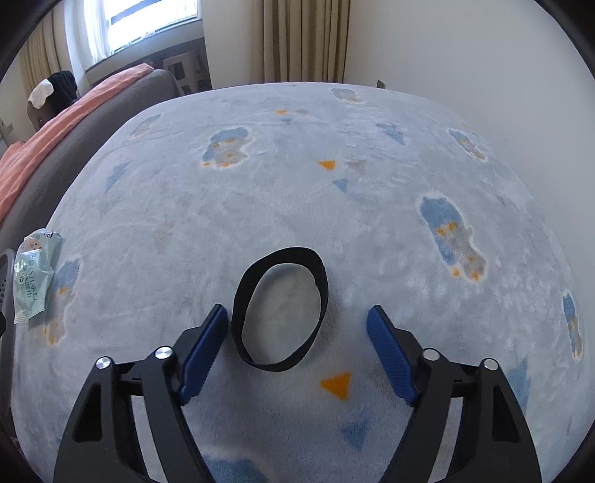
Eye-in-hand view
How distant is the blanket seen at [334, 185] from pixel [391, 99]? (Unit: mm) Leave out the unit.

299

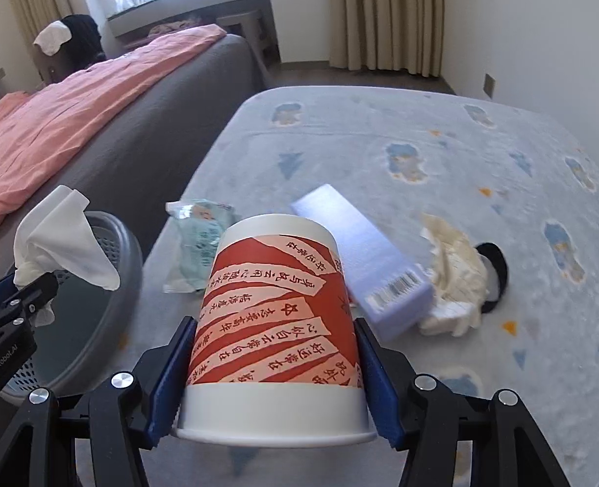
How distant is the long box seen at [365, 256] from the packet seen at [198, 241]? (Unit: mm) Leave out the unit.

144

